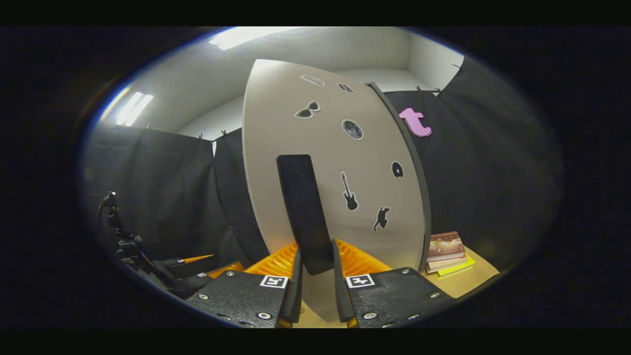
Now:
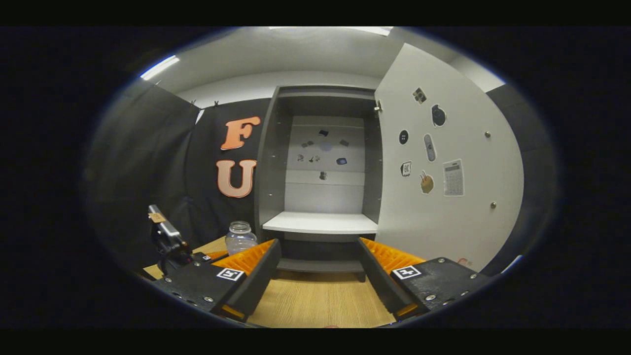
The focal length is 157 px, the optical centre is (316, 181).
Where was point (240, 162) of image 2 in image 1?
hidden
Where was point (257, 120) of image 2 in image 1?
hidden
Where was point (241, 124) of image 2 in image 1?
hidden
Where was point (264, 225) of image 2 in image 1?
hidden
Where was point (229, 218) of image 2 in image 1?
hidden
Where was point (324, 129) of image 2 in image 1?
hidden
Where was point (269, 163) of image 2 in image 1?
hidden
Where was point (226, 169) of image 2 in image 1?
hidden
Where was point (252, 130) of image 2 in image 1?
hidden
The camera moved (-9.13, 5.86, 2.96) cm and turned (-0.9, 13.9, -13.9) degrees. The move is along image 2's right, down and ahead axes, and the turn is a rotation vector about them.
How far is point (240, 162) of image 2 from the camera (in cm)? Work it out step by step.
In image 1: hidden, so can't triangulate
Estimated depth ~ 105.9 cm
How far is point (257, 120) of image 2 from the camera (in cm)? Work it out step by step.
In image 1: hidden, so can't triangulate
Estimated depth ~ 108.1 cm
